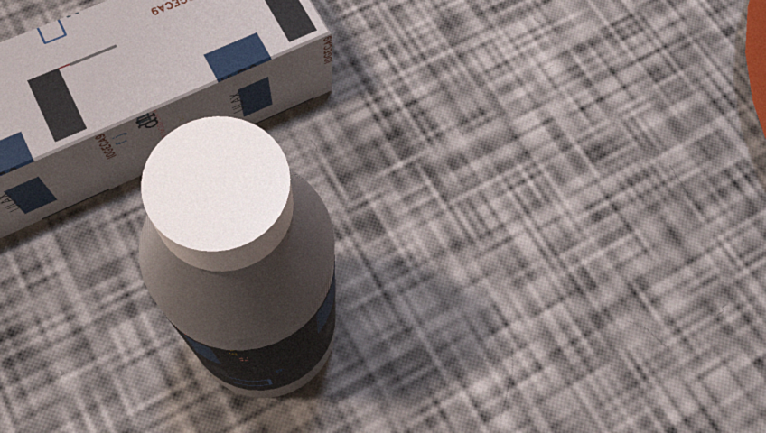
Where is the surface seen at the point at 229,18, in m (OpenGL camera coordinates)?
(-0.052, 0.068, -0.281)

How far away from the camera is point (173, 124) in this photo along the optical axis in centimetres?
28.2

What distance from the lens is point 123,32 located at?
0.277 meters

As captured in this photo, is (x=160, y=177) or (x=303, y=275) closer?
(x=160, y=177)

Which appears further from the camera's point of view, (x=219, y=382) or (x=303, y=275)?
(x=219, y=382)

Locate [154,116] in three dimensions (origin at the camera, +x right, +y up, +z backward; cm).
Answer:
(-7.5, 3.3, -27.2)

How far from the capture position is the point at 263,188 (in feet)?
0.550

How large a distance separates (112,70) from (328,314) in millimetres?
113

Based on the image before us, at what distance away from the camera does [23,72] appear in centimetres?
27.0

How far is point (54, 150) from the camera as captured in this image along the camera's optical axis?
260 mm

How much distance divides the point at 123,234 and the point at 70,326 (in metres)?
0.036

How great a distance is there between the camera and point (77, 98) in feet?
0.877

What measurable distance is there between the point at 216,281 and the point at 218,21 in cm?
13.1

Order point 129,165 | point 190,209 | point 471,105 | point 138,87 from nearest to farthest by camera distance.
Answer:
1. point 190,209
2. point 138,87
3. point 129,165
4. point 471,105

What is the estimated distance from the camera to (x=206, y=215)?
165 mm

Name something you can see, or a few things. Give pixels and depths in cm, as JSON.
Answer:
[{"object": "bottle", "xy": [239, 255], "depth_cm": 16.7}]

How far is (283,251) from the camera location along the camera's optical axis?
7.18 inches

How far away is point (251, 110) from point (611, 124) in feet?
0.452
